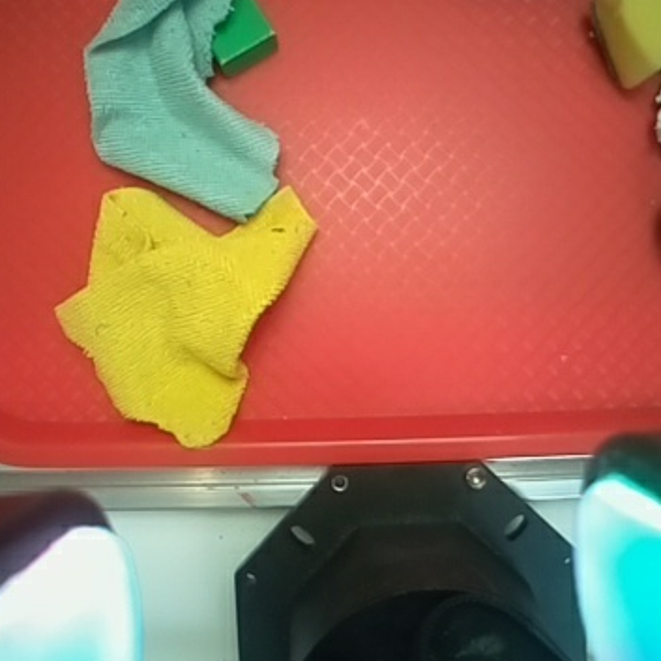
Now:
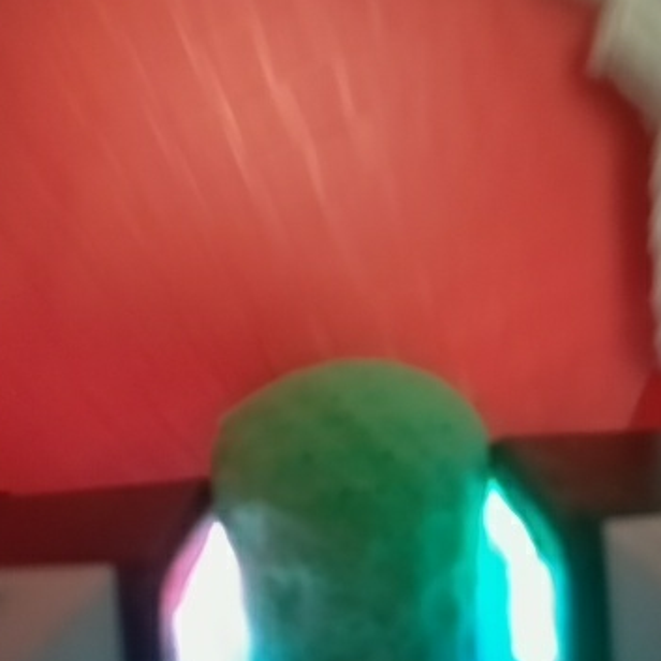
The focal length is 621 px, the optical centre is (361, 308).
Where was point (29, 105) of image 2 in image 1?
[551, 239]
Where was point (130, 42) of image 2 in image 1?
[570, 208]
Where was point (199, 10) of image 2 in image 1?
[585, 190]
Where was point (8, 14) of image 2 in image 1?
[534, 215]
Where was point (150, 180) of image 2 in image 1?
[592, 246]
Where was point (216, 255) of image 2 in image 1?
[618, 260]
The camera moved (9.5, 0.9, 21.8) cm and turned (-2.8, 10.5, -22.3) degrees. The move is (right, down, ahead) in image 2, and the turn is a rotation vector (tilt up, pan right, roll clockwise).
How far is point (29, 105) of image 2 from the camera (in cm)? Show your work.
Match in image 1: (551, 239)
Lens distortion: too large to triangulate
Depth ≈ 8.9 cm
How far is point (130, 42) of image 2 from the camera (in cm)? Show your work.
Match in image 1: (570, 208)
Lens distortion: too large to triangulate
Depth ≈ 9.1 cm
